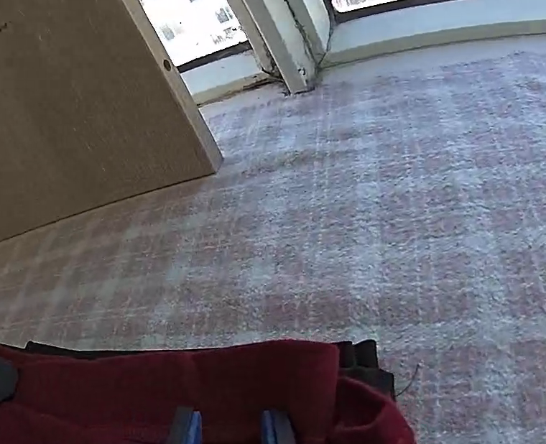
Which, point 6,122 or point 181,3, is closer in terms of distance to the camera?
point 6,122

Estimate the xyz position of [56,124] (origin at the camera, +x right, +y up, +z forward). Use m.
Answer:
(-0.140, 0.070, 0.265)

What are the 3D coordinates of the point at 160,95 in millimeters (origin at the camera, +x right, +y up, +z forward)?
(-62, 74, 241)

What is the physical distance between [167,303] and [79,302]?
2.71 inches

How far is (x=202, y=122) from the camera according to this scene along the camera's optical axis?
258 mm

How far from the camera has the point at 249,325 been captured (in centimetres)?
18.1

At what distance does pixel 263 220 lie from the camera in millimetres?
226

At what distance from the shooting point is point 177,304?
206 millimetres

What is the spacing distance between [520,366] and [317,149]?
164 millimetres

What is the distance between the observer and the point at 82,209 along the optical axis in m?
0.313

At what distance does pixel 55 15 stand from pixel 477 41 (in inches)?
10.69

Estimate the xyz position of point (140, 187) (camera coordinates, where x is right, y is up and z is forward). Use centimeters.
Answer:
(-8.8, 2.5, 29.0)

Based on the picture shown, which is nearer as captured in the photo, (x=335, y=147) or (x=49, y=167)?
(x=335, y=147)

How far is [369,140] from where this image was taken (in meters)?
0.241

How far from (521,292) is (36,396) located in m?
0.196

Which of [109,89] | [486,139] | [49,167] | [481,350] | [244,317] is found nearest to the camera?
[481,350]

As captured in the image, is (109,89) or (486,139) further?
(109,89)

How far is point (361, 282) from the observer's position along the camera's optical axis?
0.575 feet

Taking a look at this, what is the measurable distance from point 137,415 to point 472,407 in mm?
111

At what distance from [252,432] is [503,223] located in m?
0.131

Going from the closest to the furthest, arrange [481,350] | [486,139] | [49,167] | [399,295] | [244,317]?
[481,350] < [399,295] < [244,317] < [486,139] < [49,167]

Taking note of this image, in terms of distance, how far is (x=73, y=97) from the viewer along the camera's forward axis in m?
0.250

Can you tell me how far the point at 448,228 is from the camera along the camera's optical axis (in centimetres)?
17.8
